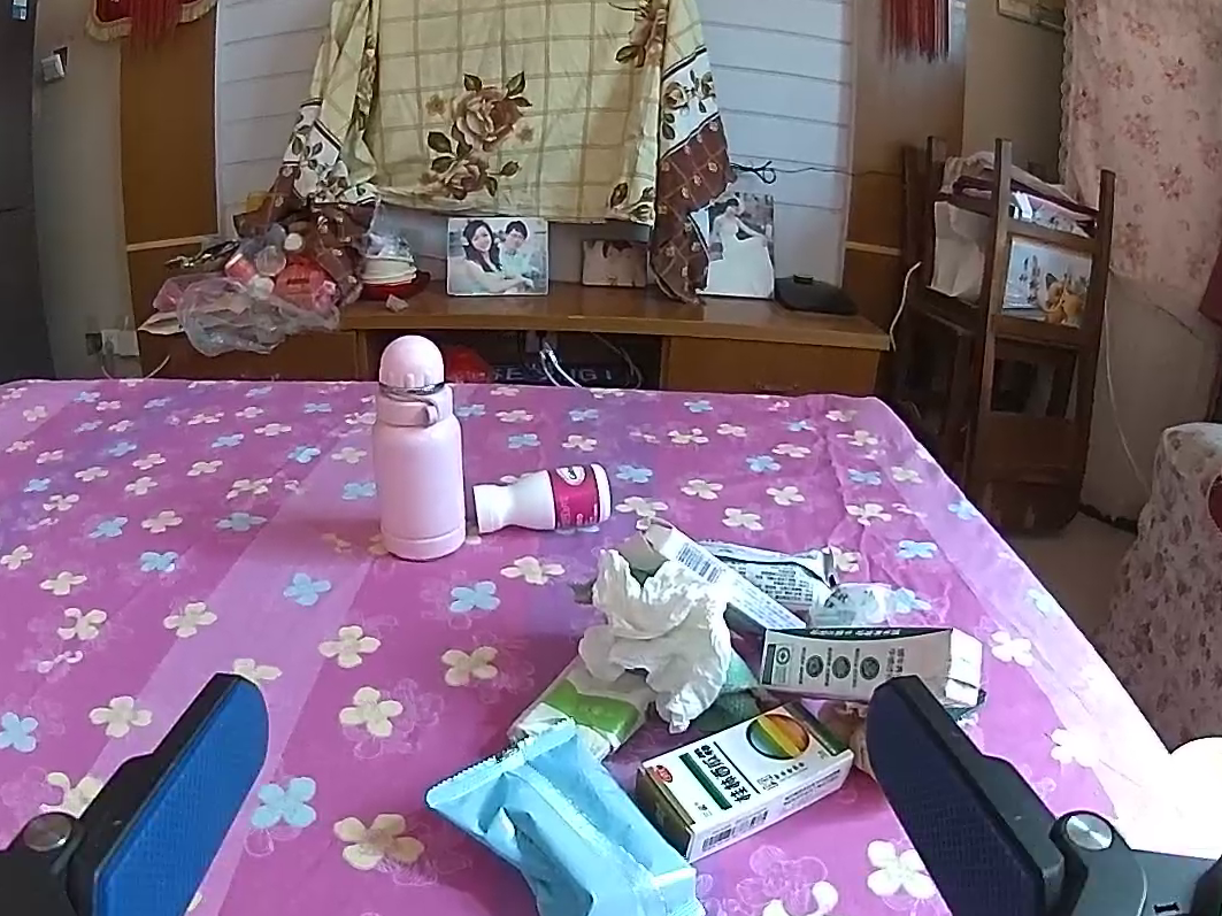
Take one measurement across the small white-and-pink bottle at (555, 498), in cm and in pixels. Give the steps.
Actual size ≈ 11.4 cm
Endpoints: (469, 505), (610, 495)
Size in the image = sqrt((610 - 469)^2 + (505 - 495)^2) = 141 px
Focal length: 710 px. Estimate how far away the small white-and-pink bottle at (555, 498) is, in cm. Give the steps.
Depth = focal length * actual size / size in the image = 710 * 11.4 / 141 = 57.4 cm
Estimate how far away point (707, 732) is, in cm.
37.9
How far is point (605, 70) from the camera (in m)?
1.480
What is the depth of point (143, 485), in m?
0.642
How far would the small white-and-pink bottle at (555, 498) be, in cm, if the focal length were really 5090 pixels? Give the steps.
Depth = focal length * actual size / size in the image = 5090 * 11.4 / 141 = 411.5 cm
